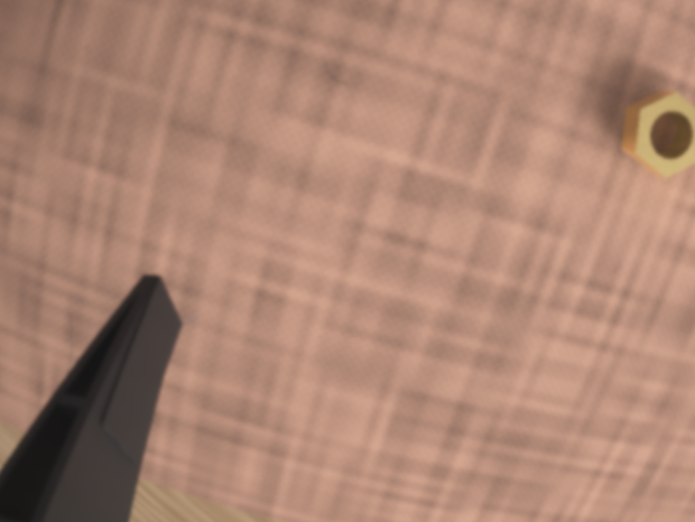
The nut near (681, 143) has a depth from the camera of 119 mm.
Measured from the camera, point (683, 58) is 118 mm away.
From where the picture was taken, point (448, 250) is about 133 mm away.
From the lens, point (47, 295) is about 143 mm away.
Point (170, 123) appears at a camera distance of 129 mm.
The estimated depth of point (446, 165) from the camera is 128 mm.
